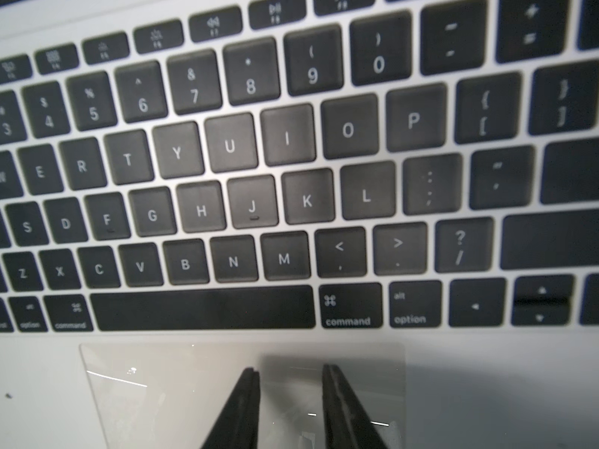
The spot at (127, 348) has a depth from the camera of 10 cm.
Going straight from the spot at (426, 270) to the trackpad near (175, 388) covers 11 cm.
The distance of the spot at (197, 302) from the spot at (115, 225) is about 4 cm.
The Euclidean distance from the spot at (127, 348) to the spot at (4, 78) measures 11 cm.
